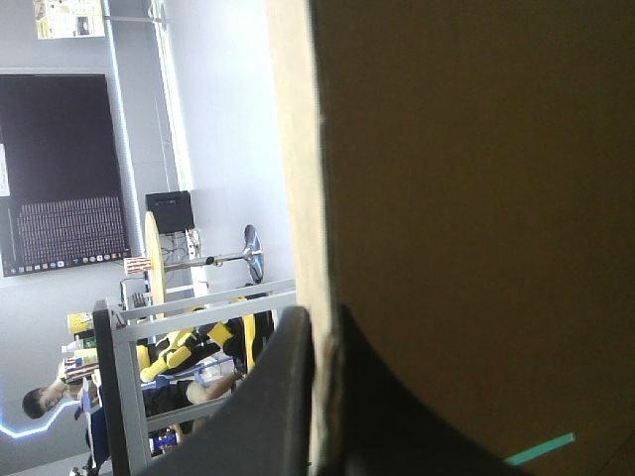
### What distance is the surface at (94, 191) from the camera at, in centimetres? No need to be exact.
Approximately 471 cm.

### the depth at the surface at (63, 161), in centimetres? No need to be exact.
Approximately 462 cm.

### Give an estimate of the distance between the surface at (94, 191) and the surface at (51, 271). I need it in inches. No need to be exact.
Approximately 32 in.

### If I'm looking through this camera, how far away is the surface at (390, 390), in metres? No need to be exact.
Approximately 0.08 m.

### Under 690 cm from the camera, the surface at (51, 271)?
Yes.

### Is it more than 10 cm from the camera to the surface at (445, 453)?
No.

